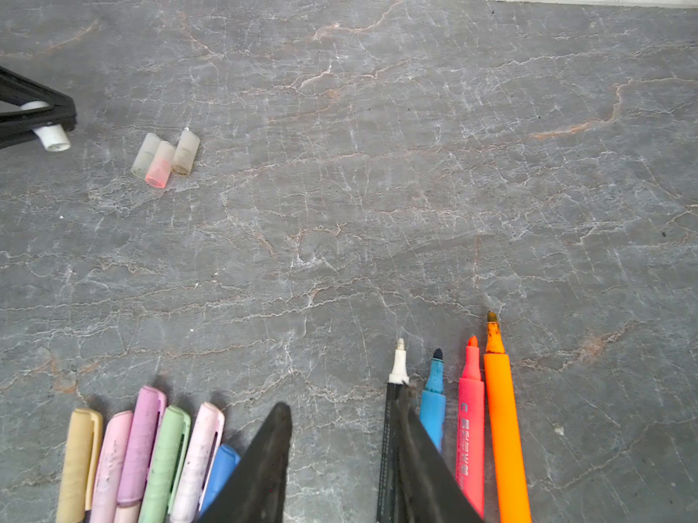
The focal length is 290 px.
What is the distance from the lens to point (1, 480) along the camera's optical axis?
18.3cm

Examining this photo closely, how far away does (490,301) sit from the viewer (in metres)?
0.218

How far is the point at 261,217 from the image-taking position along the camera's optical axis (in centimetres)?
24.0

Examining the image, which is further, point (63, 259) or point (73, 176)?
point (73, 176)

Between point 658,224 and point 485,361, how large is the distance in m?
0.181

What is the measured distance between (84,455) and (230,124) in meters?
0.254

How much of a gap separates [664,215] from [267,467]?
0.324 meters

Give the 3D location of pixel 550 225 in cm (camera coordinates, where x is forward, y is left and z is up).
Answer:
(23.7, -15.7, 2.7)

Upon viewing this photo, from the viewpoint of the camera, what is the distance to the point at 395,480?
7.1 cm

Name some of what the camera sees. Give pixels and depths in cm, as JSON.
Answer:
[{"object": "white cap", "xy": [52, 137], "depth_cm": 21.1}]

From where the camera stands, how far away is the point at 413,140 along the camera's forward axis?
0.865ft

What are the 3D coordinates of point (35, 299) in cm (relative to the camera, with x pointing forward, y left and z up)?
(21.9, 24.0, -2.7)

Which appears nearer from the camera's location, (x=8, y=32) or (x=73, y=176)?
(x=73, y=176)

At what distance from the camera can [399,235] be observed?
0.235m

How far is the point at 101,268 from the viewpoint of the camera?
22.6 centimetres

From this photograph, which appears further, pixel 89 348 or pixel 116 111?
pixel 116 111

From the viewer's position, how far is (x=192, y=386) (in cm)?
20.0

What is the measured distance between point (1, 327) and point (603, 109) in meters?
0.524
